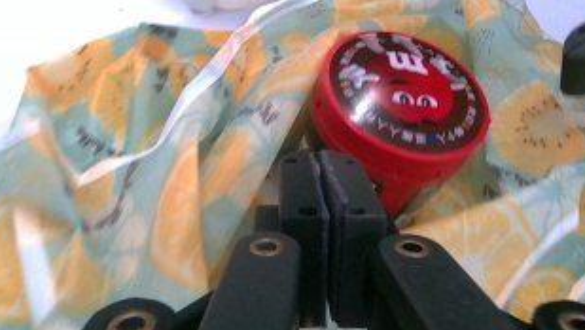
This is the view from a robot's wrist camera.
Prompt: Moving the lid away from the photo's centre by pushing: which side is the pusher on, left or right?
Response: left

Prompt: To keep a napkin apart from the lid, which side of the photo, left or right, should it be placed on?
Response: left

